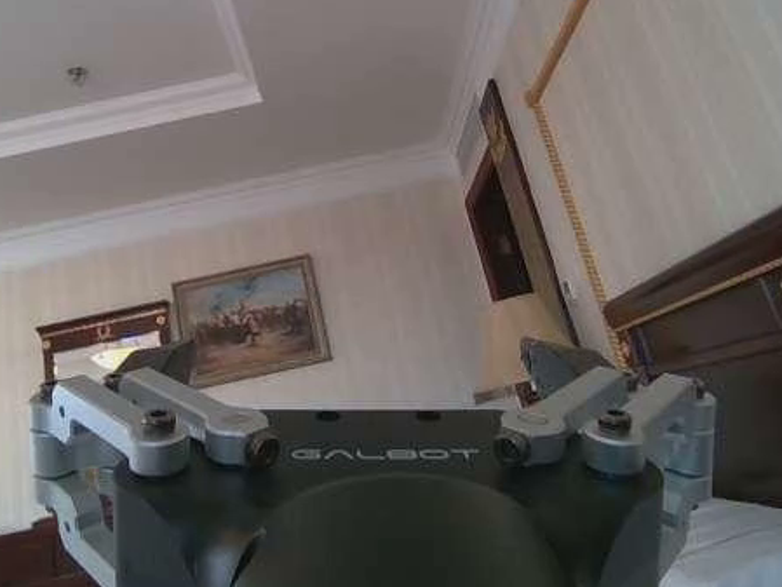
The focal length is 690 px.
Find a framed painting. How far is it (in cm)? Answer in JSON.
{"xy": [253, 321], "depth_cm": 375.8}
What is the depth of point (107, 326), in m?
3.731
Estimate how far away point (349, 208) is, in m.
3.955
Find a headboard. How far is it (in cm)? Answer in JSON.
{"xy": [775, 316], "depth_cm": 125.1}
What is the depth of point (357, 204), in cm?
395.7
